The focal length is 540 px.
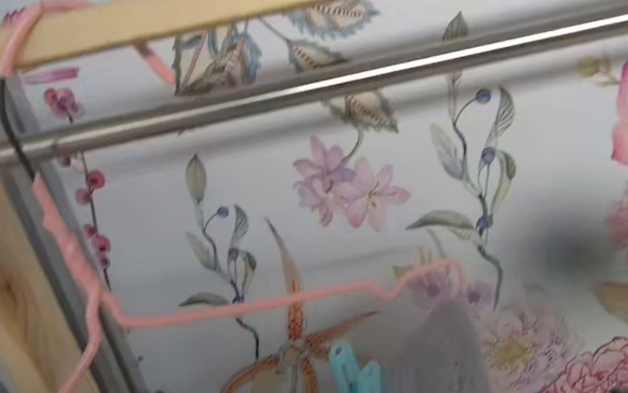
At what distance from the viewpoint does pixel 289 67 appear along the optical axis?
1.370 ft

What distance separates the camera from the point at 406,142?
0.433 meters

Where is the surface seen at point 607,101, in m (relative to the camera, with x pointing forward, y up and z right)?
(0.402, 0.071, 0.234)

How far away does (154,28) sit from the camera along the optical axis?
175mm

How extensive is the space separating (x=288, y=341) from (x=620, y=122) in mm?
339

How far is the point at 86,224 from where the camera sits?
48.8cm

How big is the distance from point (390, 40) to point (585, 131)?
0.570ft

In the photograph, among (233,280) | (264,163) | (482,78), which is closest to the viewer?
(482,78)

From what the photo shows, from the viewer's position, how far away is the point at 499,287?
482 millimetres

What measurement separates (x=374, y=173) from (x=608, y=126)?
19.4cm

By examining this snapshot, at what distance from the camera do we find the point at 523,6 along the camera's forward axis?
37.9 cm

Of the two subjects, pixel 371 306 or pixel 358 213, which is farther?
pixel 371 306

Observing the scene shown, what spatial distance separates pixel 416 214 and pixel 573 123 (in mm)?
146

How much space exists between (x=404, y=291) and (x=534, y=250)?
0.119 m

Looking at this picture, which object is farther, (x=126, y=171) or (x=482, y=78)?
(x=126, y=171)

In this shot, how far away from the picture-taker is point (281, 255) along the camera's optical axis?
487 mm

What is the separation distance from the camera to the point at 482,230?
0.460 meters

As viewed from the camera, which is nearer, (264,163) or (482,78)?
(482,78)

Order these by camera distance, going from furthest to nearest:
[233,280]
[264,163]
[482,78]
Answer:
[233,280] > [264,163] > [482,78]

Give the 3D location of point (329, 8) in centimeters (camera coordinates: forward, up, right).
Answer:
(39.4, 13.2, 1.2)

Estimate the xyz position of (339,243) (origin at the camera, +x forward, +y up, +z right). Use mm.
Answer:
(477, -35, 25)

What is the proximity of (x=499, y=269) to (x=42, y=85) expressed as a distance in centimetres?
39.4

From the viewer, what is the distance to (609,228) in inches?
17.67
